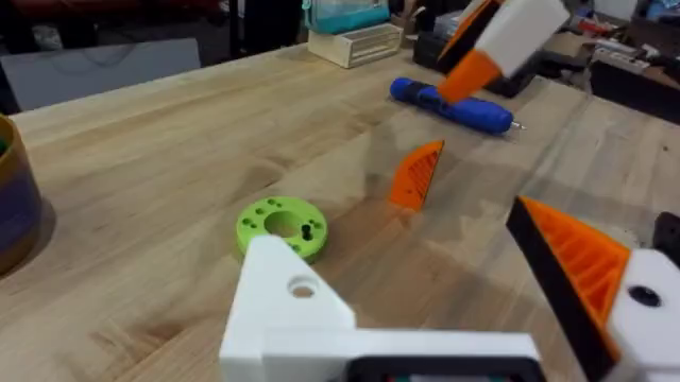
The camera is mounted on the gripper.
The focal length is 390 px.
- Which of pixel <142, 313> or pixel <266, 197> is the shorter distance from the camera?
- Pixel <142, 313>
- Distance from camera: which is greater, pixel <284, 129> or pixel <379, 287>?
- Pixel <284, 129>
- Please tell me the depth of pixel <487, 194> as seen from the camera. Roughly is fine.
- Around 50 centimetres
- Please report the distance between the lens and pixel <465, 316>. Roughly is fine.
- Around 35 centimetres
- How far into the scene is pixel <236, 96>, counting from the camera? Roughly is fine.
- Around 61 centimetres
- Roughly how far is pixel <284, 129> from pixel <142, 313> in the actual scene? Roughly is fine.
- Around 32 centimetres
